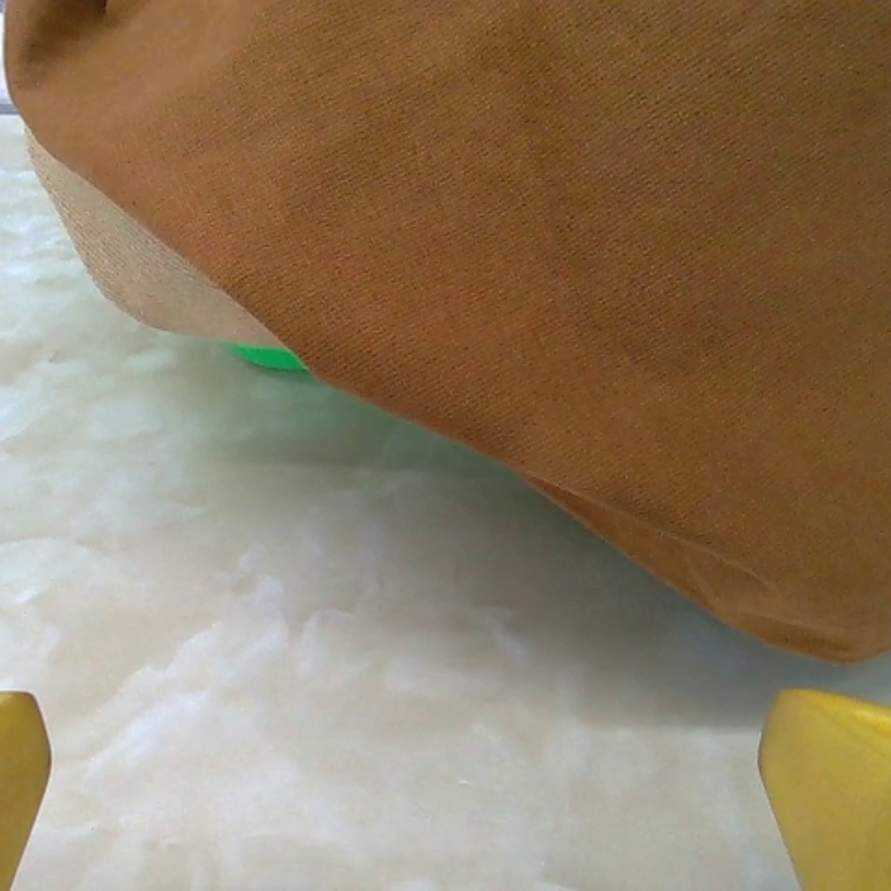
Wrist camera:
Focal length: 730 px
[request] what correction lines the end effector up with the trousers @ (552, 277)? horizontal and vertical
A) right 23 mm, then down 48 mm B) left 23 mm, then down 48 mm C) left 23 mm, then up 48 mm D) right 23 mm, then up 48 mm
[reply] D
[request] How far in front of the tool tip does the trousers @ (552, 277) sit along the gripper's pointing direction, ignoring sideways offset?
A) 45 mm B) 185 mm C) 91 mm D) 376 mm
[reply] A
